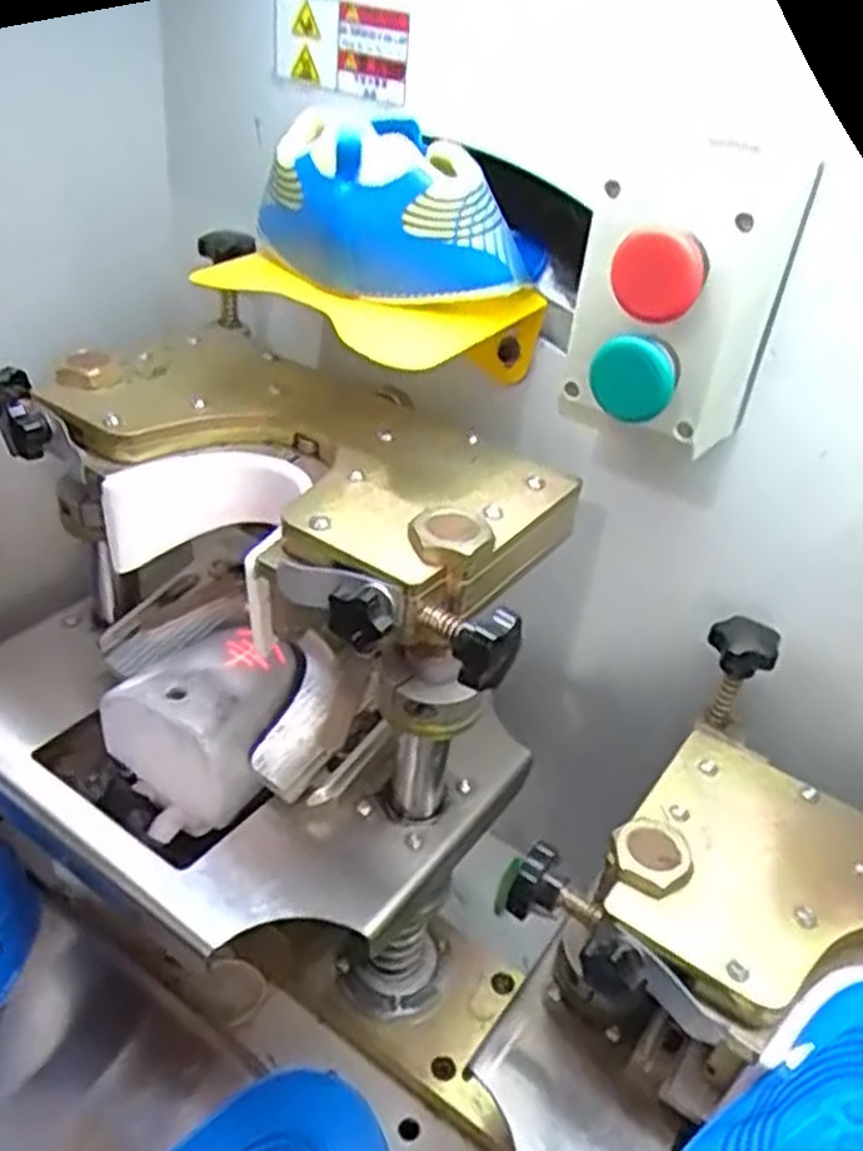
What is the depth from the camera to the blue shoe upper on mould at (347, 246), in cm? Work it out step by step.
Edges: (200, 239), (518, 382)
Actual size parallel to the image plane ≈ 17.8 cm
Size in pixels = √((518 - 200)² + (382 - 239)²) = 349 px
Focal length ≈ 910 px
Distance = focal length · actual size / size in pixels = 910 · 17.8 / 349 = 46.4 cm
